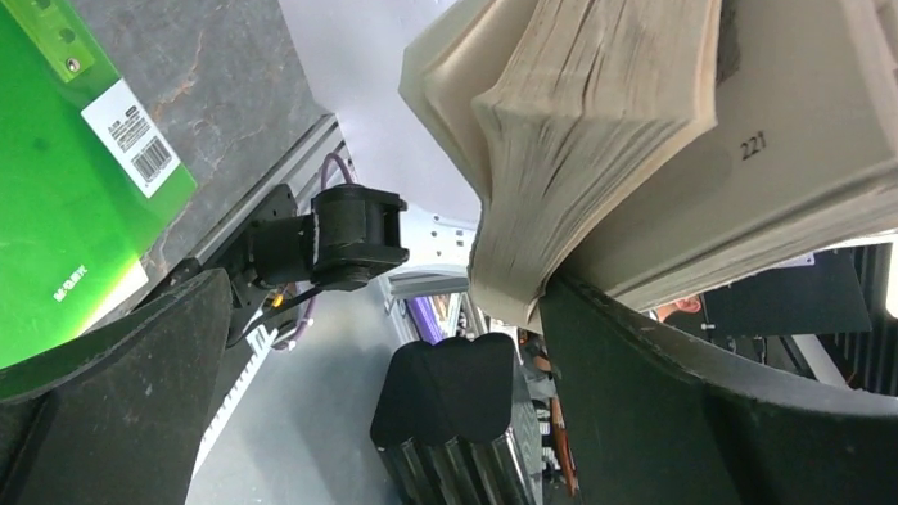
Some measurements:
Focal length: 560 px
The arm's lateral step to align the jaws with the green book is eight inches to the left.
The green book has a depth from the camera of twelve inches.
